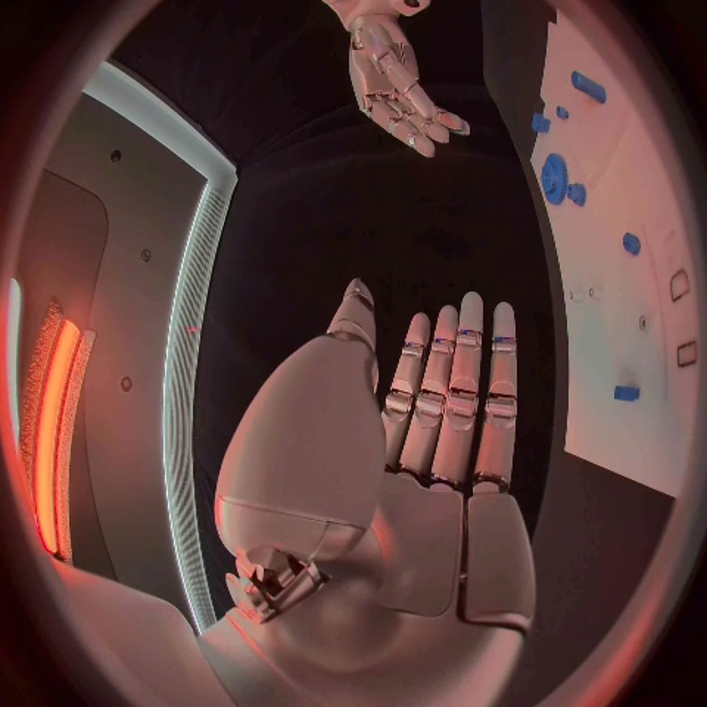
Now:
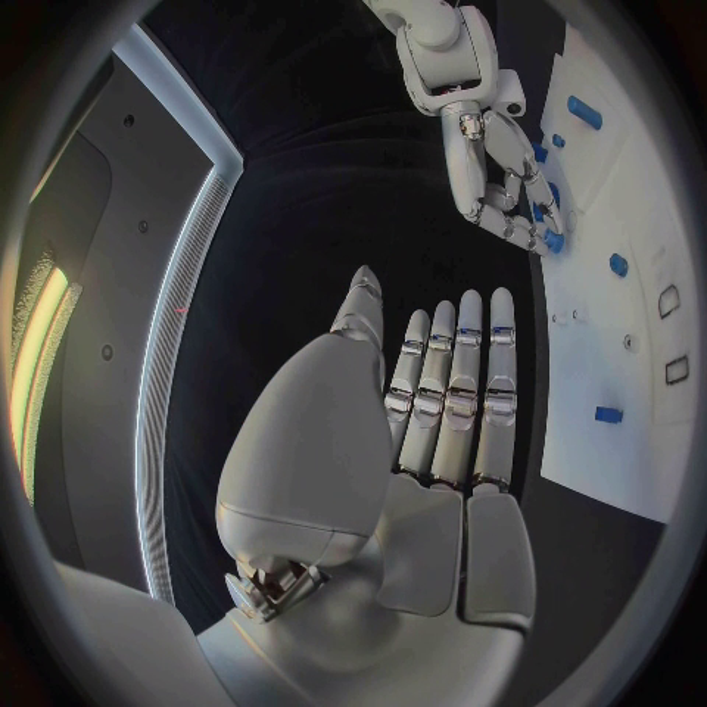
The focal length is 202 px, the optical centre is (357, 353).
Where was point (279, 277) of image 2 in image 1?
[288, 281]
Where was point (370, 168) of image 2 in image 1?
[366, 155]
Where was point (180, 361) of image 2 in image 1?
[199, 379]
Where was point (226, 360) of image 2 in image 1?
[244, 370]
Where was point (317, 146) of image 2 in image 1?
[309, 142]
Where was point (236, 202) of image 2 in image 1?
[235, 212]
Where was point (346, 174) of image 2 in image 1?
[343, 165]
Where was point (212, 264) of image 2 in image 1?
[219, 278]
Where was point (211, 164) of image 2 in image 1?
[204, 179]
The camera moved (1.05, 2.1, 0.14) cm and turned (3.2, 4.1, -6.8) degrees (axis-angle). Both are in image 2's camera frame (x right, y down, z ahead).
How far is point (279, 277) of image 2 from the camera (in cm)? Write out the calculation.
Match in image 1: (288, 281)
Lens distortion: too large to triangulate
Estimated depth ≈ 80.8 cm
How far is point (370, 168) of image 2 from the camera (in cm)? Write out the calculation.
Match in image 1: (366, 155)
Lens distortion: too large to triangulate
Estimated depth ≈ 80.7 cm
